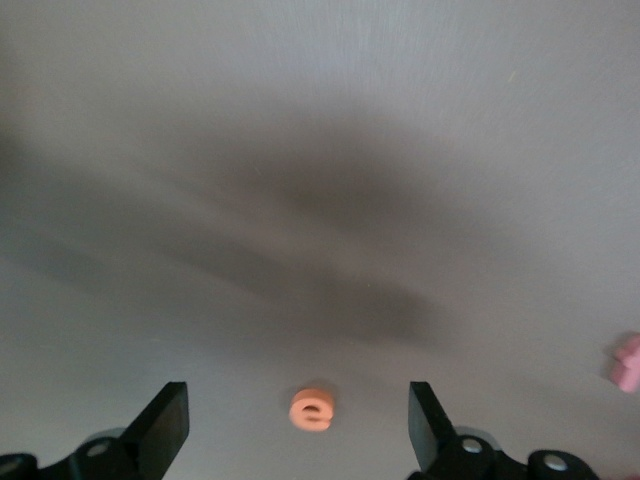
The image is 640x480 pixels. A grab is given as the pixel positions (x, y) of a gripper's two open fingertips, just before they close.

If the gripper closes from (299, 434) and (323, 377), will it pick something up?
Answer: Yes

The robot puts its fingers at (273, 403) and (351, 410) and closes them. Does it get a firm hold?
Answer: Yes

